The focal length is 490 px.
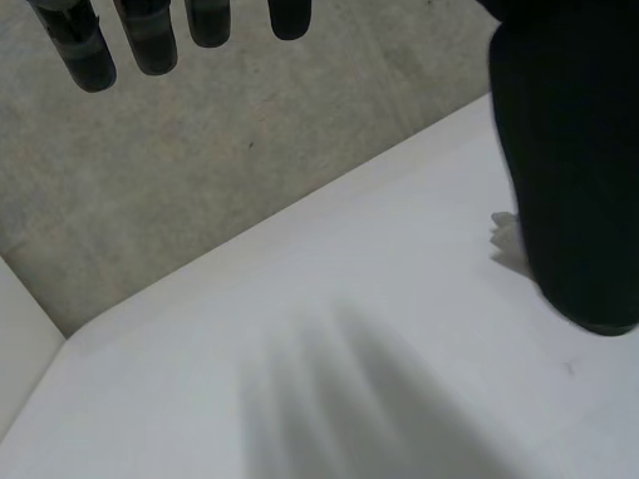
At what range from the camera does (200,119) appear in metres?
0.65

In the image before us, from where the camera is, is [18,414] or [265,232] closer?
[18,414]

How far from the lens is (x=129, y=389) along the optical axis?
449 mm

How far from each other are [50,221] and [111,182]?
0.10 m

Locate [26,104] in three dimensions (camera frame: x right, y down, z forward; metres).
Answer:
(-0.370, -0.171, 0.606)

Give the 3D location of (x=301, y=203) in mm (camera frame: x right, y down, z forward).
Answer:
(-25, -50, 683)

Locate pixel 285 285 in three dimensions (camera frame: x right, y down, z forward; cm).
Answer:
(-3.3, 4.4, 47.6)

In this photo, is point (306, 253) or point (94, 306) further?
point (94, 306)

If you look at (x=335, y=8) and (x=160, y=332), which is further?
(x=335, y=8)

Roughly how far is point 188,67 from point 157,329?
0.34m

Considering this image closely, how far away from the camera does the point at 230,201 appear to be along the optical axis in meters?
0.68

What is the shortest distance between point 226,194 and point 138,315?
0.646 ft

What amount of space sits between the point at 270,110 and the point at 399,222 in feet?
0.94

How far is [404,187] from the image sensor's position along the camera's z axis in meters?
0.54

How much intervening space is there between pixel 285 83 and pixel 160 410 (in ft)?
1.46

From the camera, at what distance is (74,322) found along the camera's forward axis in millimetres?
681

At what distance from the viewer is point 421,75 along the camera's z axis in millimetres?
689

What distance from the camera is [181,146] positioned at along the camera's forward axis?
65.3cm

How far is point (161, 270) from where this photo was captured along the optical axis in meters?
0.69

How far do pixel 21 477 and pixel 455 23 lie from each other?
0.71 metres

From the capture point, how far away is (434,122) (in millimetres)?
710
